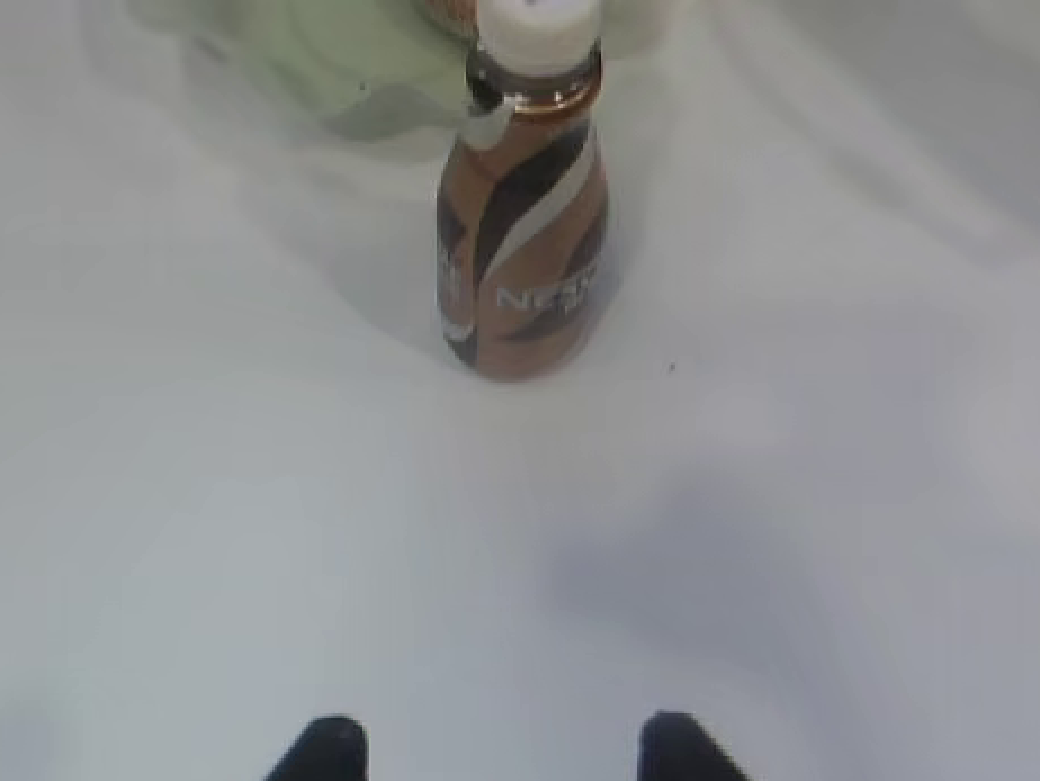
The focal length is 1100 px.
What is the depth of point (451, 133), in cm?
46.3
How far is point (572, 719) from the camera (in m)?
0.379
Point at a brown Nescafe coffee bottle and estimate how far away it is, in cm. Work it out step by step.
Pixel: (521, 190)
Edge pixels: (440, 190), (606, 190)
Size in the image = 606 - 440 = 166 px
Physical size: about 5.1 cm
Distance = focal length * physical size / size in the image = 1100 * 5.1 / 166 = 33.8 cm
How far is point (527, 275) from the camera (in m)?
0.352
